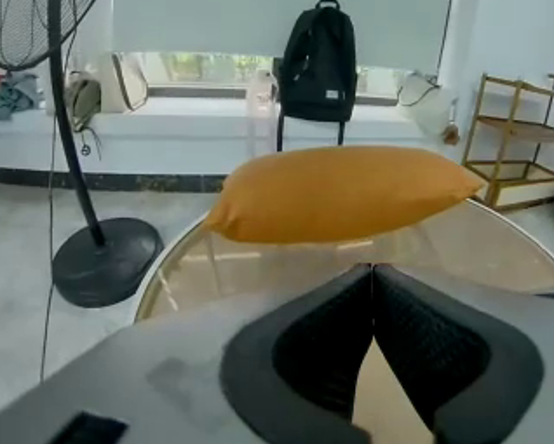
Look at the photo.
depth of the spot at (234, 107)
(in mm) 1170 mm.
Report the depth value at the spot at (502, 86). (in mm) 862 mm.
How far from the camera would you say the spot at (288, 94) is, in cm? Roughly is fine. 101 cm.
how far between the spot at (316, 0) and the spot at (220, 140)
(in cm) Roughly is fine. 73 cm.
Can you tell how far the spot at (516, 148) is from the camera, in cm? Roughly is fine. 108 cm.
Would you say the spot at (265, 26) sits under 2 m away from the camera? Yes.
